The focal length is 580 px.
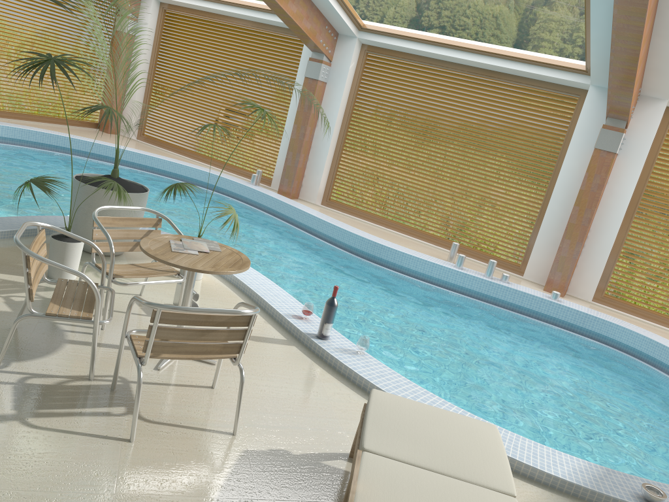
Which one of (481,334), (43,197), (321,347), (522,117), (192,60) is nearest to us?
(321,347)

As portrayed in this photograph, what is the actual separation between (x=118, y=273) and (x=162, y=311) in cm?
136

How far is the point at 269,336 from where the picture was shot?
453 centimetres

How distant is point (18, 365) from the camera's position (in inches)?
128

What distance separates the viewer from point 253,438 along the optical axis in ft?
10.4

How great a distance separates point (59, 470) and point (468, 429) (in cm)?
193

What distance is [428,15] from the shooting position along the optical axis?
1683 centimetres

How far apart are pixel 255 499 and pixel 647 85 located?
25.2 feet

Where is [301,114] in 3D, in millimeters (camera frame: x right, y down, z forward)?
(-597, -2464, 10479)

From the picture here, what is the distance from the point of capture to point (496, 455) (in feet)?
9.09

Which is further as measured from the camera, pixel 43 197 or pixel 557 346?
pixel 43 197

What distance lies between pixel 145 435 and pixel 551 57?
26.5 feet

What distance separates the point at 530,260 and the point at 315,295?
4.16 meters

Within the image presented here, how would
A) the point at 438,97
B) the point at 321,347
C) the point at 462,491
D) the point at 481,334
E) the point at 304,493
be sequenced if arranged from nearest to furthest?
the point at 462,491, the point at 304,493, the point at 321,347, the point at 481,334, the point at 438,97

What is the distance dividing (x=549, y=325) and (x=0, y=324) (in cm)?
662

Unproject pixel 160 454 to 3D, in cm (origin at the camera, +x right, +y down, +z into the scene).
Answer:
(-85, 99, 283)

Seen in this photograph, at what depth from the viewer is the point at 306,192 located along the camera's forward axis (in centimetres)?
1092

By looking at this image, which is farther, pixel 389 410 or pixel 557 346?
pixel 557 346

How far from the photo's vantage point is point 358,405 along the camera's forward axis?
12.5 feet

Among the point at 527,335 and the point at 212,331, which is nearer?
the point at 212,331

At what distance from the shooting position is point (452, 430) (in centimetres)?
288

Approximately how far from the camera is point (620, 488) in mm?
3492

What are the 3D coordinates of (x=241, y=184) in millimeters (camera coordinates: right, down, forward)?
(-1699, -1222, 10576)
